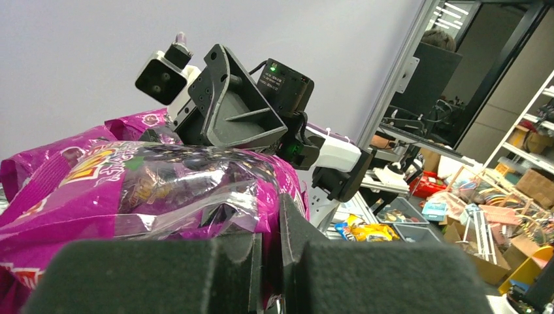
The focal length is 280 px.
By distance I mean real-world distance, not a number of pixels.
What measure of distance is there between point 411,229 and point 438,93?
2.036 m

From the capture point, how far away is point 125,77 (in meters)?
0.706

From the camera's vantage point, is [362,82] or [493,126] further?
[493,126]

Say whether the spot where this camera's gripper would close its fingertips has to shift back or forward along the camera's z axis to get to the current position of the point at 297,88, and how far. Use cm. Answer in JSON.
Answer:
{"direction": "forward", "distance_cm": 17.8}

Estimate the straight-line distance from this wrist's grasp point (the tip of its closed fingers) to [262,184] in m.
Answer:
0.035

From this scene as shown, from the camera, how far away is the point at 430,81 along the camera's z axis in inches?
35.69

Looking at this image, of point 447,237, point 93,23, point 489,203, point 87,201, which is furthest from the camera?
point 489,203

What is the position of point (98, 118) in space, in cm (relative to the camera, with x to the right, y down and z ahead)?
(-48.1, -11.2, 74.3)

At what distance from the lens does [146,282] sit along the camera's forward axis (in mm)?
30

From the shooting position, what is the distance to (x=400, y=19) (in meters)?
0.743

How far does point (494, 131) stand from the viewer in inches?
157.13

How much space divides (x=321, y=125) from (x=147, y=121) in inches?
21.22

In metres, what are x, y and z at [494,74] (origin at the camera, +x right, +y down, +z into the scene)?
(3.089, -1.214, 3.961)

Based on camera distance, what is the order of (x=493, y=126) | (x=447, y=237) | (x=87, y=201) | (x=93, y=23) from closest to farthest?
1. (x=87, y=201)
2. (x=93, y=23)
3. (x=447, y=237)
4. (x=493, y=126)

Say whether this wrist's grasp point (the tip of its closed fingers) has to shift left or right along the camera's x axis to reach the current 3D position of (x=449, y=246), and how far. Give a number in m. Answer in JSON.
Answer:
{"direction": "right", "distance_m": 0.023}

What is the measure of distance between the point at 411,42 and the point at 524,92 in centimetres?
425.5

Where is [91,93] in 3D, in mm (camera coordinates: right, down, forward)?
(-479, -169, 712)

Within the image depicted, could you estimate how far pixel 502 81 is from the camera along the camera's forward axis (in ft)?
13.023

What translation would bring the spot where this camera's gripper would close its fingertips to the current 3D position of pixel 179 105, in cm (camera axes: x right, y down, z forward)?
(-10.2, -7.7, 14.9)

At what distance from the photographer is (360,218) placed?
1146 millimetres

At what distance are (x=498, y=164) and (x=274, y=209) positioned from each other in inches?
180.11

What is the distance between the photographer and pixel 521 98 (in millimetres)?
3770

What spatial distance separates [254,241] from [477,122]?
5126 millimetres

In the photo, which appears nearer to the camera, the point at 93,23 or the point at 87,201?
the point at 87,201

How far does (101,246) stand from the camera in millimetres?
33

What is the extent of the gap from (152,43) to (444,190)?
363.9cm
